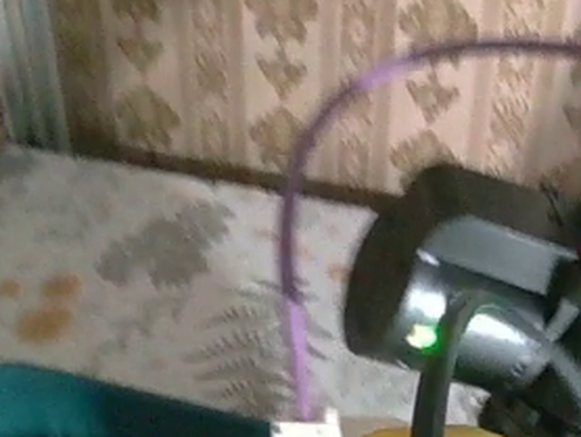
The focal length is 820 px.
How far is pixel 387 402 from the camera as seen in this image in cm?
54.8

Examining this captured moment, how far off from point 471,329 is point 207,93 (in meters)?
0.576

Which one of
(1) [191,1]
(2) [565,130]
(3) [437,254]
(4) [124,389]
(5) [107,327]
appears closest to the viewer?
(3) [437,254]

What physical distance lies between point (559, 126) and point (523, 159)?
4.7 centimetres

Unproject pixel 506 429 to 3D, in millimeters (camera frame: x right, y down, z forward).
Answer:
(81, 79, 302)

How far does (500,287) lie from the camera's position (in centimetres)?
25.8

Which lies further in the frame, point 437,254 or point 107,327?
point 107,327

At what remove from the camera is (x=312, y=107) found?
0.763 meters

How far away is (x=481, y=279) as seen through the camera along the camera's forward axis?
0.256 m

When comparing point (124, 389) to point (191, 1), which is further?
point (191, 1)

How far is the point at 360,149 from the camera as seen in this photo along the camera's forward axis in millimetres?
771

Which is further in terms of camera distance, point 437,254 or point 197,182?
point 197,182

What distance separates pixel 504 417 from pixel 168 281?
395 mm

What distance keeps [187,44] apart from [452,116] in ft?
0.838

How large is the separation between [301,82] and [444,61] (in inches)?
5.38

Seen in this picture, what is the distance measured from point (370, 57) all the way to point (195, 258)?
229 mm

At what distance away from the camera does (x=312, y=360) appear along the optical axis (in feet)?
1.909

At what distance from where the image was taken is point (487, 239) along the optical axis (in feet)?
0.818

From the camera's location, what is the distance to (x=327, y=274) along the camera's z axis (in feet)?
2.167

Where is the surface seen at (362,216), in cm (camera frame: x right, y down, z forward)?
(6.5, -0.2, 72.6)

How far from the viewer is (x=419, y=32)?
0.684 m

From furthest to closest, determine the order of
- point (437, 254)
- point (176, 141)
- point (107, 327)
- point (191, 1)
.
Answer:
point (176, 141)
point (191, 1)
point (107, 327)
point (437, 254)

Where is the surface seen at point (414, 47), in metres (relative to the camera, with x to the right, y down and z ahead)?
(0.108, -0.149, 0.693)
